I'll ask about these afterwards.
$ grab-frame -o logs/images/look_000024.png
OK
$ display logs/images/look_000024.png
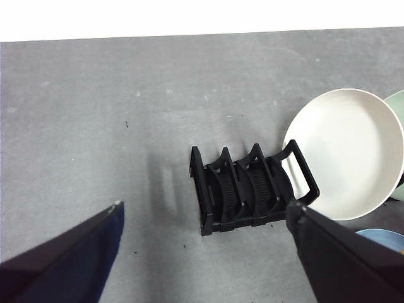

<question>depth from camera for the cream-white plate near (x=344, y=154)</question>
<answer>Around 0.452 meters.</answer>
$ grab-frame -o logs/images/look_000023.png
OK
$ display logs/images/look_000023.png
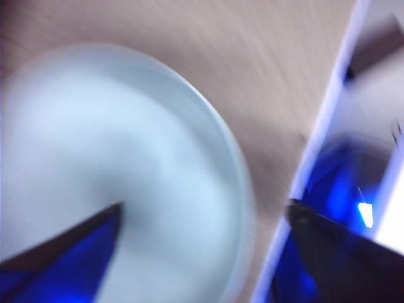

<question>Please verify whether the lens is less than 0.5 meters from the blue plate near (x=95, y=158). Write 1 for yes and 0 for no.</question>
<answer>1</answer>
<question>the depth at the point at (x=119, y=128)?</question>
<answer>Around 0.214 meters.</answer>
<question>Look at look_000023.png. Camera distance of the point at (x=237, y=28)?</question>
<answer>Around 0.209 meters.</answer>
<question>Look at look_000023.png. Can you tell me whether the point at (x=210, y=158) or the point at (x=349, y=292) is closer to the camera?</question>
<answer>The point at (x=349, y=292).</answer>
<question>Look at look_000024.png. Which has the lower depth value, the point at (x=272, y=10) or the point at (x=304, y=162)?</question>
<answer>The point at (x=304, y=162).</answer>
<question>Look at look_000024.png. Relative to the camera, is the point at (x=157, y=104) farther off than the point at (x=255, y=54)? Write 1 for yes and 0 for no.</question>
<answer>0</answer>
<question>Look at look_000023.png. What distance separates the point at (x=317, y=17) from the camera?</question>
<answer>Around 0.197 meters.</answer>
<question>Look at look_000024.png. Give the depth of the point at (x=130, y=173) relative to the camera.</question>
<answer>Around 0.509 meters.</answer>
